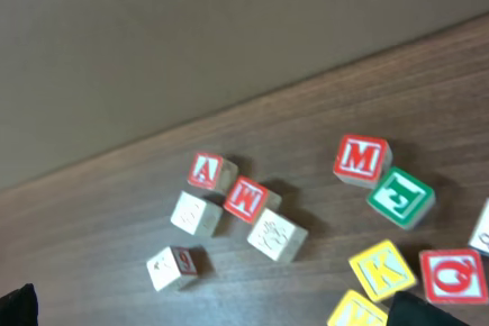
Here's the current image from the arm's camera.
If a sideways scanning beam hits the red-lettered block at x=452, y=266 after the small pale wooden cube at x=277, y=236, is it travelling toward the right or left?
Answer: Right.
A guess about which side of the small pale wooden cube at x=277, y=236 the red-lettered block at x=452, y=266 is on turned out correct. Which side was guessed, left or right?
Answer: Right.
